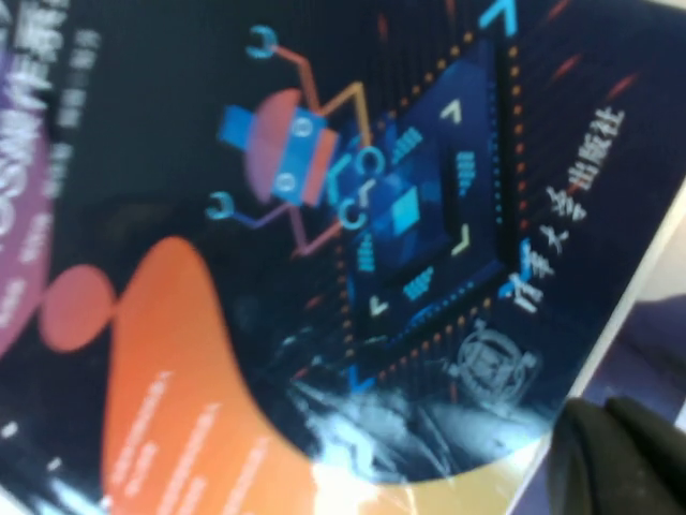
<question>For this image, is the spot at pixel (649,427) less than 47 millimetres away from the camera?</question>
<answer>no</answer>
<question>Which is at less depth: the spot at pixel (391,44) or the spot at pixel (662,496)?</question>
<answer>the spot at pixel (662,496)</answer>
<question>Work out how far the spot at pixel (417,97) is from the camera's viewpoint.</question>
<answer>151 millimetres</answer>
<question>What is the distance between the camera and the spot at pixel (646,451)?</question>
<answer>89 millimetres</answer>
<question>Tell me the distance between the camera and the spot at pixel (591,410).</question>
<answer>98 millimetres</answer>
